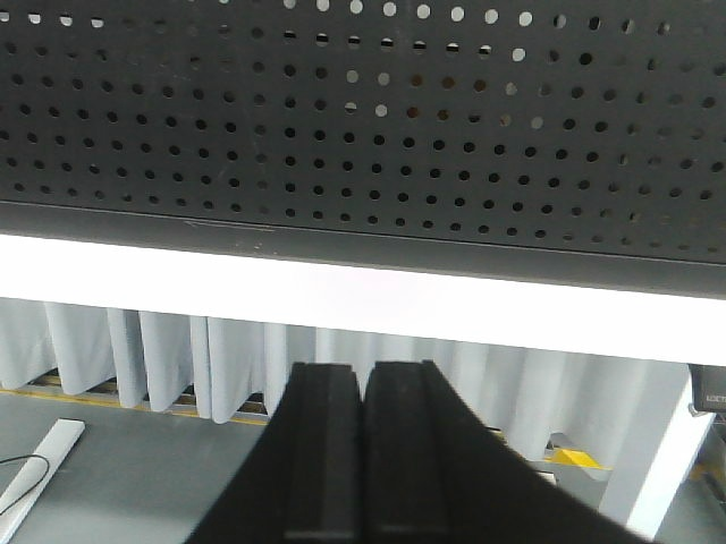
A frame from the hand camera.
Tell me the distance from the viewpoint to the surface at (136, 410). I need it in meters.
1.37 metres
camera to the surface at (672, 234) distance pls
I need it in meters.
0.32 metres
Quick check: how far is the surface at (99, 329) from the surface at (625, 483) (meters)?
1.12 metres
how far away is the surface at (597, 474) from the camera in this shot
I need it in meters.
1.30 metres
